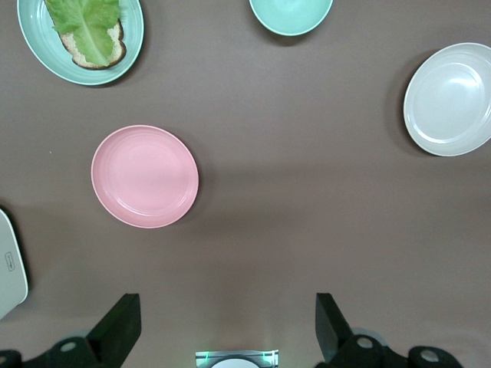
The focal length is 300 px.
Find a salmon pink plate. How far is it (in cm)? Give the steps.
Location: (144, 176)
Edges: (91, 176), (198, 176)
Apparent size = 198 − 91 = 107 px
True size ≈ 19.7 cm
Distance = focal length × true size ÷ apparent size = 300 × 19.7 ÷ 107 = 55.2 cm
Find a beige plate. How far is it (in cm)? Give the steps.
Location: (450, 99)
Edges: (446, 47), (446, 156)
Apparent size = 156 − 47 = 109 px
True size ≈ 19.5 cm
Distance = focal length × true size ÷ apparent size = 300 × 19.5 ÷ 109 = 53.7 cm
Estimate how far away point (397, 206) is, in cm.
60.3
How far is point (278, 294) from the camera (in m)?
0.650
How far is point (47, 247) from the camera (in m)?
0.607
